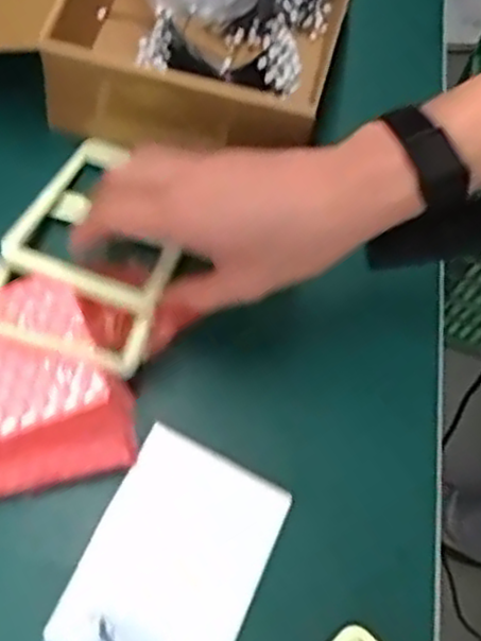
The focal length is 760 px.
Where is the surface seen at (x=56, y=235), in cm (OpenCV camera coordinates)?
(-12.2, -5.6, 49.8)

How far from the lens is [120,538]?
43.3cm

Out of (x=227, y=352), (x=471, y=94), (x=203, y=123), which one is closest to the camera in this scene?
(x=471, y=94)

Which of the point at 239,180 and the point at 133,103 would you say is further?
the point at 133,103

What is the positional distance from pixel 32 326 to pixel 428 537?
252 millimetres

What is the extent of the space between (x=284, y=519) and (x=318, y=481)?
0.033 m

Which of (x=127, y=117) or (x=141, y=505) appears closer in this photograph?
(x=141, y=505)

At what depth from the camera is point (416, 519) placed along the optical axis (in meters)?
0.473

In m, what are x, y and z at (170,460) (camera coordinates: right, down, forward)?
(-0.041, 0.079, 0.454)

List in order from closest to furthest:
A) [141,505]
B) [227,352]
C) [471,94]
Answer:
[471,94], [141,505], [227,352]

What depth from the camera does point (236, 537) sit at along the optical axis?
44.8cm

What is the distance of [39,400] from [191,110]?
24.8cm

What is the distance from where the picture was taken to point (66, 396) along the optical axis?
0.417 meters

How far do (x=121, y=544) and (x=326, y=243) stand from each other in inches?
7.74

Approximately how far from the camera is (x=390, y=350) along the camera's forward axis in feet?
1.687

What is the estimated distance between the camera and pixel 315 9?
0.610 meters

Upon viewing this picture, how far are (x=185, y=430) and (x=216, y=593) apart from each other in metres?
0.088

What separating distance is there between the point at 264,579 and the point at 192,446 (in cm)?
7.9

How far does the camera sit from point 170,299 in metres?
0.449

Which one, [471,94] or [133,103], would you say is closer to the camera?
[471,94]

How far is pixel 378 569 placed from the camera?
0.457 metres

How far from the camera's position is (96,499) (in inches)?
17.24

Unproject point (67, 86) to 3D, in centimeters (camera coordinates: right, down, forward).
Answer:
(-12.0, -16.3, 50.9)
